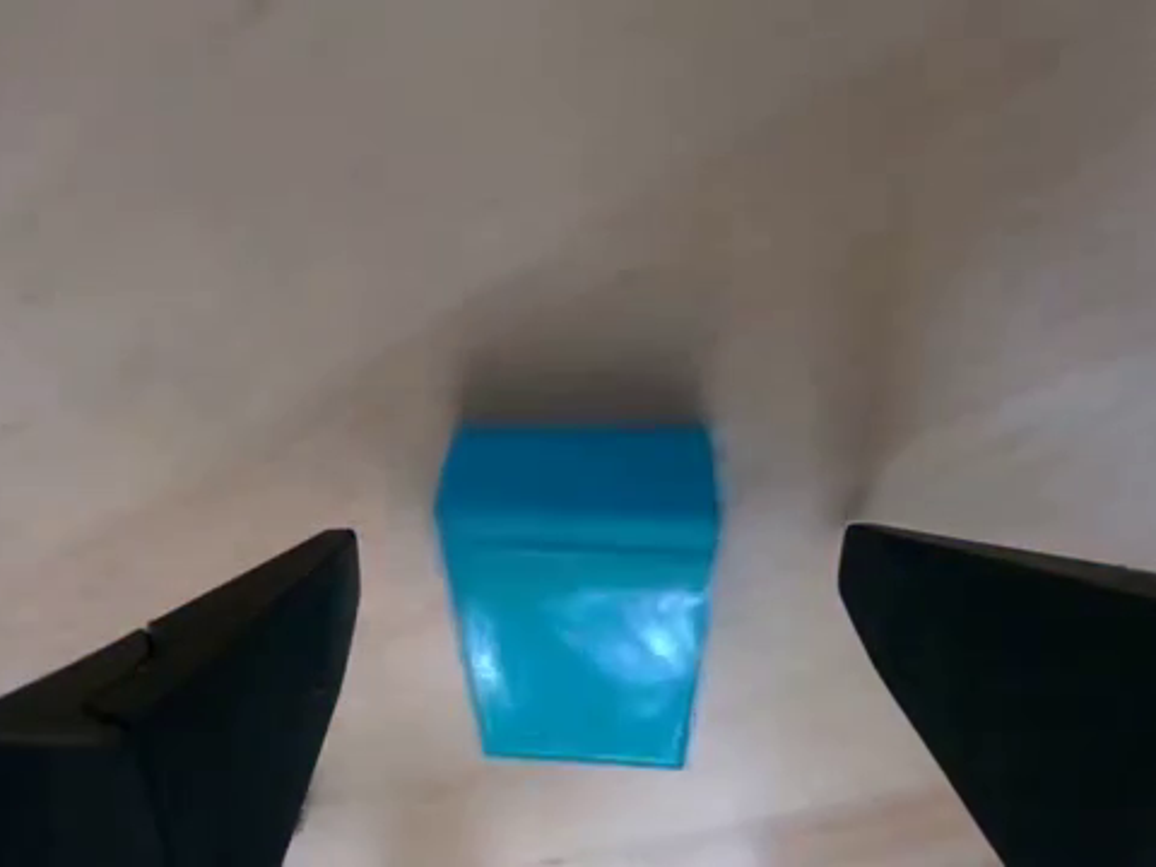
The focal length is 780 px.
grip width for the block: 32 mm
